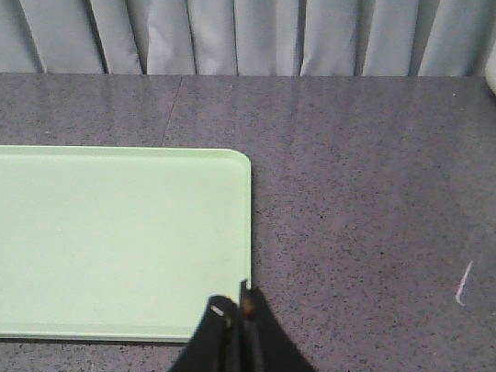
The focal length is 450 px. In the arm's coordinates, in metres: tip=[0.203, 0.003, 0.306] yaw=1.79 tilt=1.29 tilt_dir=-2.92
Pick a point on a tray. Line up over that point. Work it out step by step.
Tray: pixel (67, 242)
Where the gripper would land: below the picture
Error right in the picture: about -0.161 m
Error up in the picture: about 0.241 m
Picture right, in the arm's axes = (cos(yaw), sin(yaw)) = (cos(1.79), sin(1.79)) = (-0.217, 0.976)
Picture up, in the arm's axes = (-sin(yaw), cos(yaw)) = (-0.976, -0.217)
Move = error right * picture right + error up * picture up = -0.161 * (-0.217, 0.976) + 0.241 * (-0.976, -0.217) = (-0.200, -0.209) m
Goal = tip + move = (0.203, 0.003) + (-0.200, -0.209) = (0.003, -0.206) m
Distance to move = sqrt((-0.200)^2 + (-0.209)^2) = 0.289 m
Already lined up (within 0.02 m)? 0.289 >= 0.02, so no
